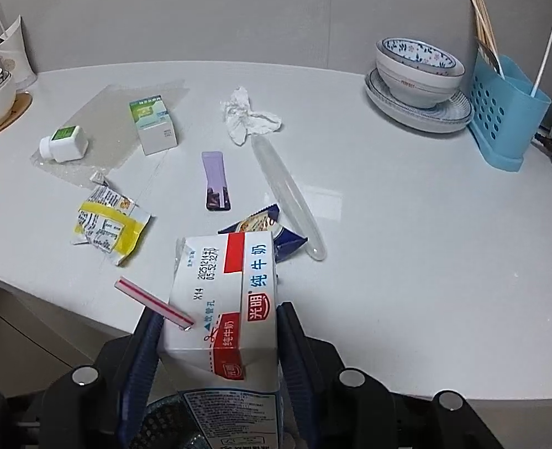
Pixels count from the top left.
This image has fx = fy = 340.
the point at x=217, y=222 to the point at x=415, y=73 dist (millimetres)	351
the point at x=259, y=329 to the point at x=376, y=396 dist (millimetres)	48
the point at x=437, y=377 to the point at x=336, y=286 dist (millimetres)	133
distance from camera to the point at x=437, y=377 (millimetres)	263
estimated depth of the point at x=376, y=396 (millimetres)	69
closer: the point at x=217, y=222 or the point at x=262, y=276	point at x=262, y=276
the point at x=415, y=73 z-depth (millimetres)	431
depth at the point at x=336, y=286 (millimetres)	322
